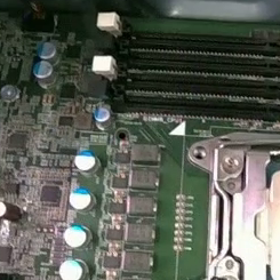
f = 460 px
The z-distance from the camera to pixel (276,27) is 19.7 cm.
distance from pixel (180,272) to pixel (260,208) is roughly 3.9 cm
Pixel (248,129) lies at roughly 18.6 cm from the camera.
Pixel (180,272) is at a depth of 17.1 cm.
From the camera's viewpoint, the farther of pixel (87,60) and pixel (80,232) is pixel (87,60).
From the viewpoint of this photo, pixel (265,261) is 16.5 cm away.
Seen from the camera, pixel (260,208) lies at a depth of 17.0 cm.
